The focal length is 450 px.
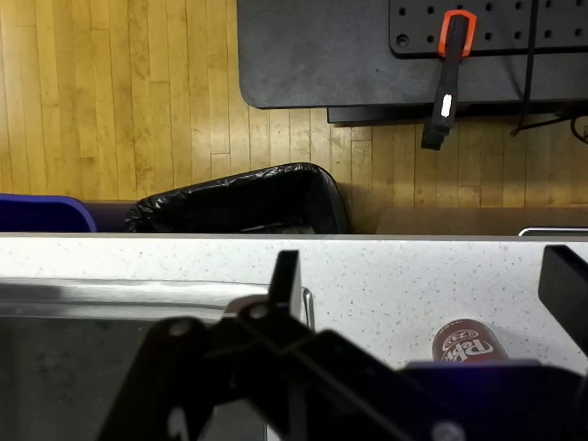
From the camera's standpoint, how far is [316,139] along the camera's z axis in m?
1.26

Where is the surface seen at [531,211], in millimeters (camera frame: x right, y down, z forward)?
(591, -23, 1061)

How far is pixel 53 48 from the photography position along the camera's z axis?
1.41 metres

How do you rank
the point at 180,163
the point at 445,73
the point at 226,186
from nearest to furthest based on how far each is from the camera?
1. the point at 445,73
2. the point at 226,186
3. the point at 180,163

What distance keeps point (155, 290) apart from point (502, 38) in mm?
389

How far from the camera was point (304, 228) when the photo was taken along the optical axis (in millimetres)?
835

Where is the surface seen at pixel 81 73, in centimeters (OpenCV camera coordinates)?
(-63.2, -44.1, 140.0)

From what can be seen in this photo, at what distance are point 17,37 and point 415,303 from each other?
60.66 inches

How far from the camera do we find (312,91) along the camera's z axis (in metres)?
0.43

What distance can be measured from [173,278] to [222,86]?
981 mm

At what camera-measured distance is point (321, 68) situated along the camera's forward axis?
42.4 centimetres

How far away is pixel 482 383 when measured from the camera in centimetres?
8.6

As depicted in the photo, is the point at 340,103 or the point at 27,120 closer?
the point at 340,103

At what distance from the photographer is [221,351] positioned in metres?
0.11

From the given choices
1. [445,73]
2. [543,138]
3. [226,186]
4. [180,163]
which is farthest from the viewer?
[180,163]

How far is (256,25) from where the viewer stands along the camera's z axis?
43.2 centimetres

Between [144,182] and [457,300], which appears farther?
[144,182]

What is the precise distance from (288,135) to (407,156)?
0.34 m

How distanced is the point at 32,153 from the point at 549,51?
58.88 inches

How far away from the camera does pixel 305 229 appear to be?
0.83m

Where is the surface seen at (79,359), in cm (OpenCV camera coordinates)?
(-27.9, 18.2, 61.8)

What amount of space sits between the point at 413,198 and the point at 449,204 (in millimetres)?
101

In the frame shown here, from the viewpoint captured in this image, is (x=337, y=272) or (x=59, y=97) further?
(x=59, y=97)
